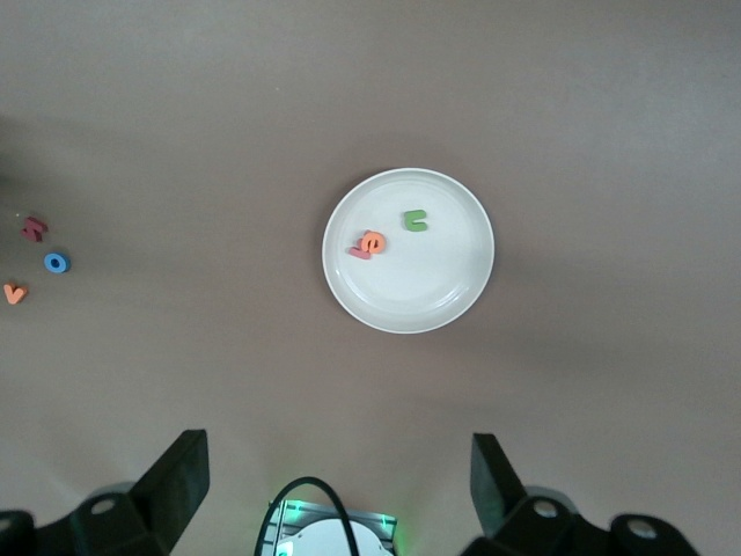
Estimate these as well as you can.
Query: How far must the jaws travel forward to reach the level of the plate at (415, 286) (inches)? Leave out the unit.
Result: 15
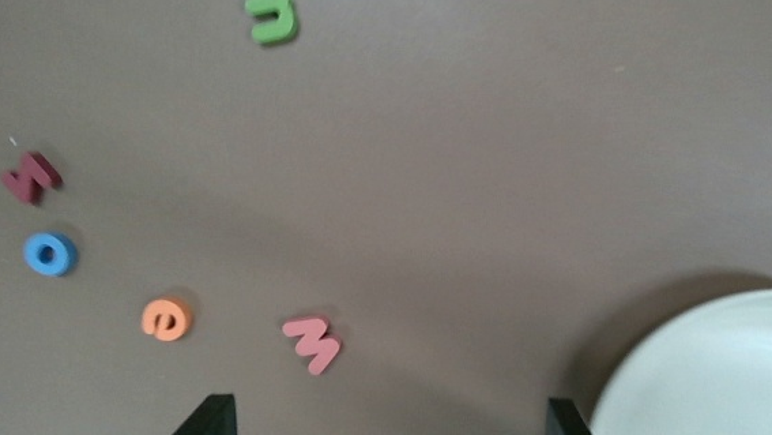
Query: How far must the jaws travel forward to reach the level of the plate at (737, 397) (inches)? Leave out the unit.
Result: 5
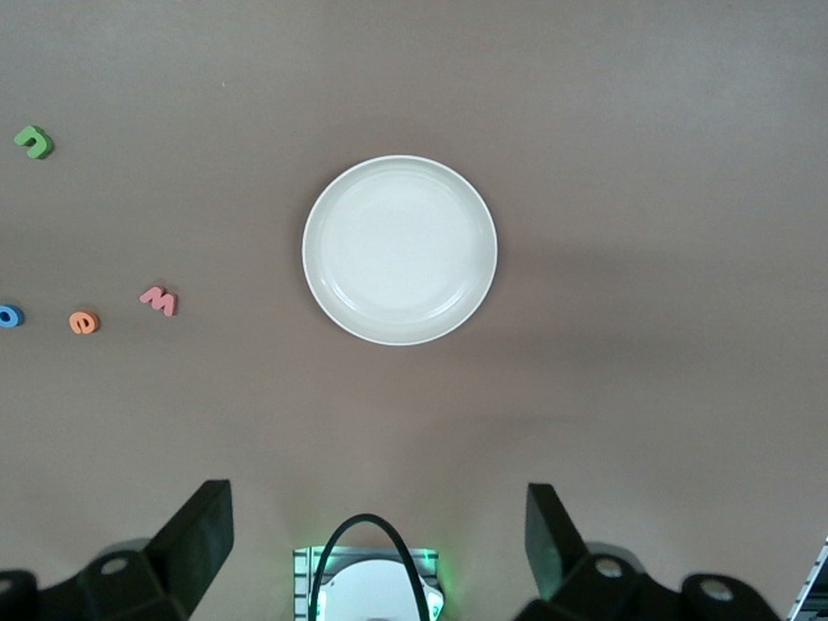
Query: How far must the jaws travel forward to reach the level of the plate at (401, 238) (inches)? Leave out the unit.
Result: 15
